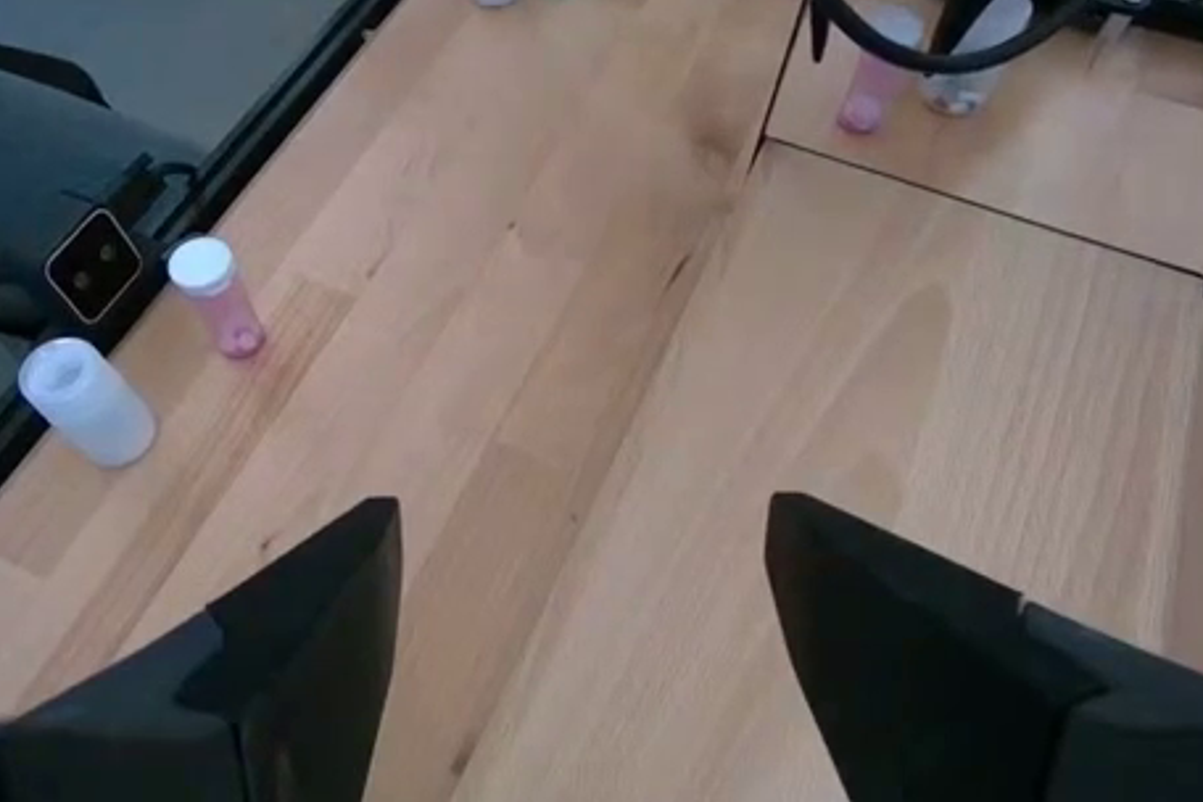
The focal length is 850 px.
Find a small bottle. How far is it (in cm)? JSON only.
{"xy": [75, 383], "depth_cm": 33.3}
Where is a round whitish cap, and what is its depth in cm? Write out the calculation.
Pixel: (201, 259)
Edge pixels: (170, 267), (236, 267)
Span in the image = 236 − 170 = 66 px
Physical span ≈ 2.8 cm
Distance = focal length × physical span / span in the image = 850 × 2.8 / 66 = 36.1 cm
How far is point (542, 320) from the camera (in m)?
0.414
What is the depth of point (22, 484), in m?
0.378
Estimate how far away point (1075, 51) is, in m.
0.502
